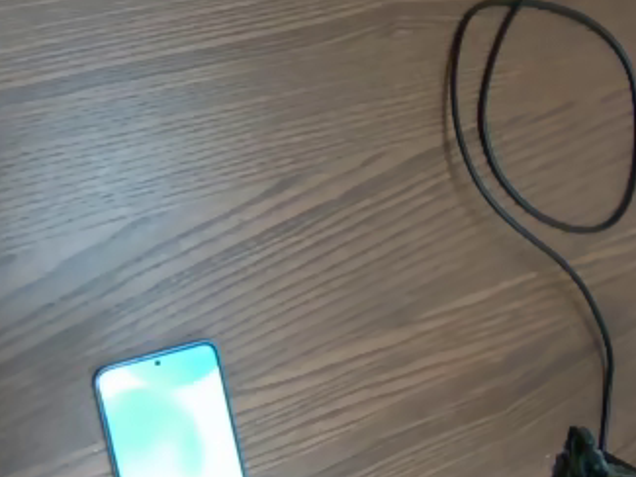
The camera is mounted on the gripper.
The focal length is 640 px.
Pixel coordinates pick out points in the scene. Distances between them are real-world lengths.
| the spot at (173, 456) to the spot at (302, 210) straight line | 17.6 centimeters |
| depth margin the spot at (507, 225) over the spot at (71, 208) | 14.6 centimeters |
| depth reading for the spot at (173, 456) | 37.0 centimeters |
